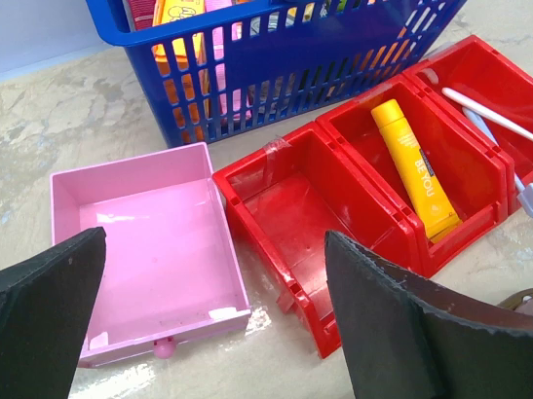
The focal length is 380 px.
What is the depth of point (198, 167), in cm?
40.3
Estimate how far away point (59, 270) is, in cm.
10.7
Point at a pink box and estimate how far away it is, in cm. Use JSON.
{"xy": [150, 261], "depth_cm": 38.1}
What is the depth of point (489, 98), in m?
0.459
